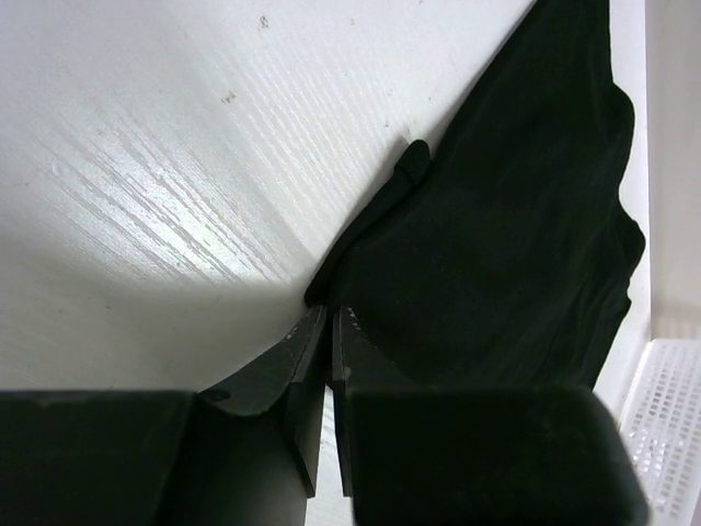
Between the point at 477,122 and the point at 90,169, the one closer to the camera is the point at 90,169.
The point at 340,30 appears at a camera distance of 14 cm.
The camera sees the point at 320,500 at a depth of 18 cm.
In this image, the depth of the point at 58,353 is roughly 10 cm.
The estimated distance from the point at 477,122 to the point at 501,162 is 3 cm.
